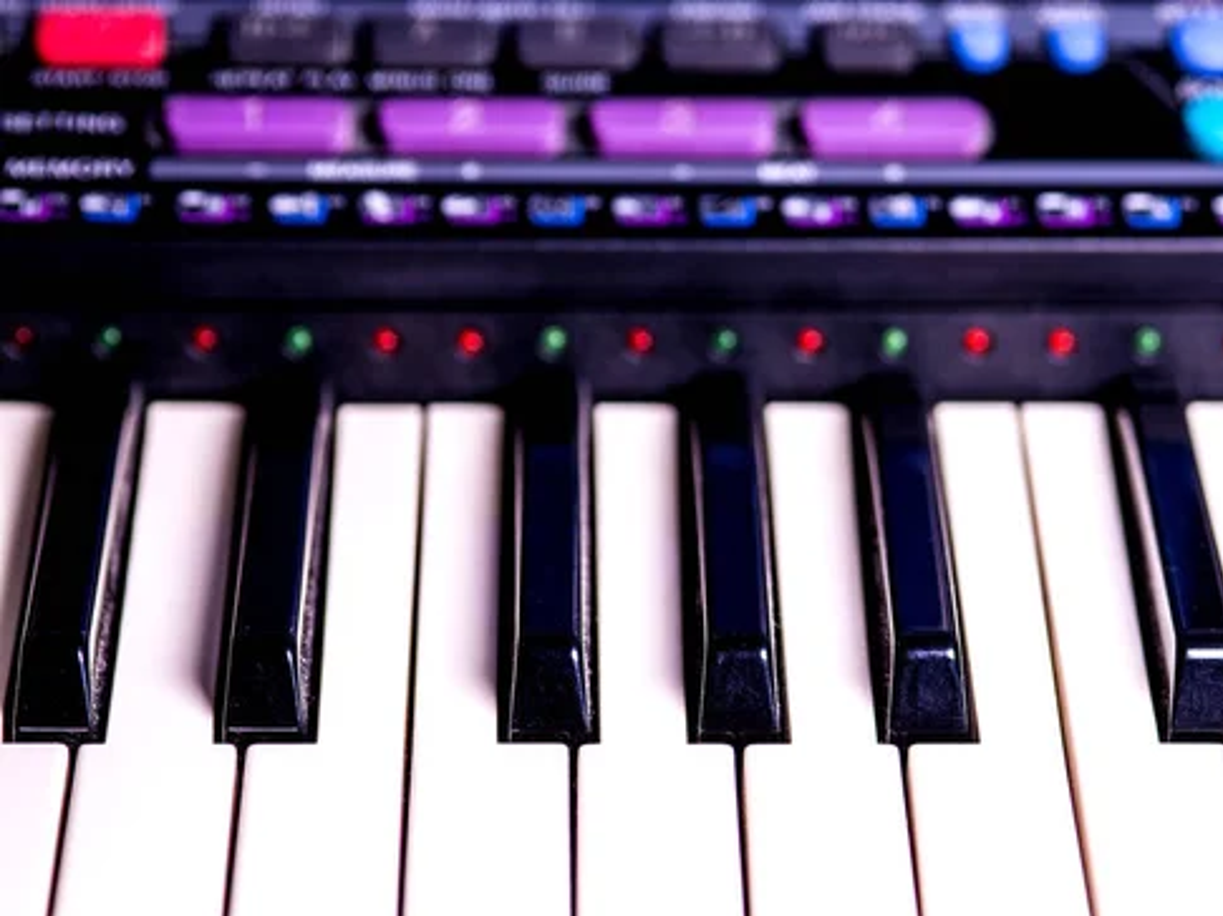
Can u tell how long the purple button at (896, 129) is About 3.0 cm, I think.
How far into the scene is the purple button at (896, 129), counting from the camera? Around 55.6 cm.
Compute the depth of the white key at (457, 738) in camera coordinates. I'd estimate 51.0 cm.
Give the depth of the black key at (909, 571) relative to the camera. Close to 52.8 cm.
